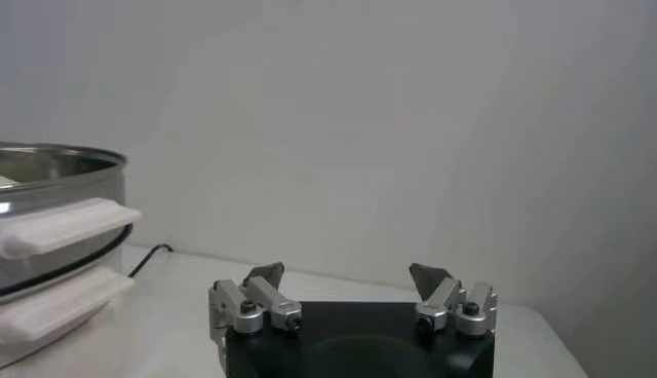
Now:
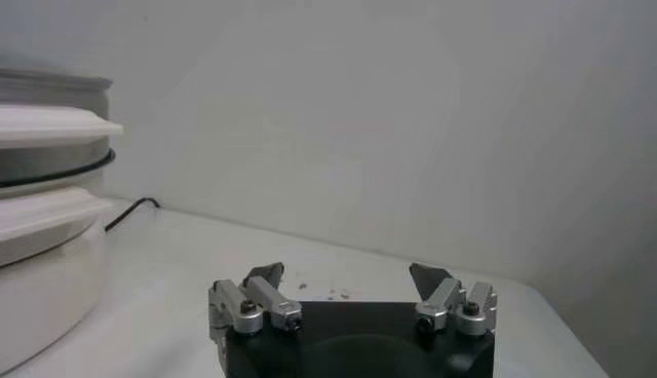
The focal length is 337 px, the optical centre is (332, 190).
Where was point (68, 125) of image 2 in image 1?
[94, 222]
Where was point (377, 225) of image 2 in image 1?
[380, 258]
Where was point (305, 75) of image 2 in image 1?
[302, 121]
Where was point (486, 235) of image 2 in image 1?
[486, 263]
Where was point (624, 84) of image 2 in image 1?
[605, 114]
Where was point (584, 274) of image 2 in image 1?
[585, 296]
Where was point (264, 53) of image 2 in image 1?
[263, 103]
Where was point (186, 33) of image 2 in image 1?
[189, 88]
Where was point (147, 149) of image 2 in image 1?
[159, 197]
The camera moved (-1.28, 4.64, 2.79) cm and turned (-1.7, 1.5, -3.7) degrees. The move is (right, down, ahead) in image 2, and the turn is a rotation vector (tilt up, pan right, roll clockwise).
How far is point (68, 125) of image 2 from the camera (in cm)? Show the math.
Match in image 1: (94, 222)
Lens distortion: small
Without the rotation = (94, 222) rotated by (1.7, -1.5, 3.7) degrees = (80, 196)
Disparity in y = 196 - 125 = 71 px
Pixels from centre = 196 - 190 = 6 px
Depth = (focal length * move down - pixels from centre * move ahead) / disparity = (337 * 4.64 - 6 * 2.79) / 71 = (1563.68 - 16.74) / 71 = 1546.94 / 71 = 21.8 cm
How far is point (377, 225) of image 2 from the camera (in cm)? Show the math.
Match in image 1: (380, 258)
Lens distortion: small
Without the rotation = (380, 258) rotated by (1.7, -1.5, 3.7) degrees = (367, 250)
Disparity in y = 250 - 225 = 25 px
Pixels from centre = 250 - 190 = 60 px
Depth = (focal length * move down - pixels from centre * move ahead) / disparity = (337 * 4.64 - 60 * 2.79) / 25 = (1563.68 - 167.4) / 25 = 1396.28 / 25 = 55.9 cm
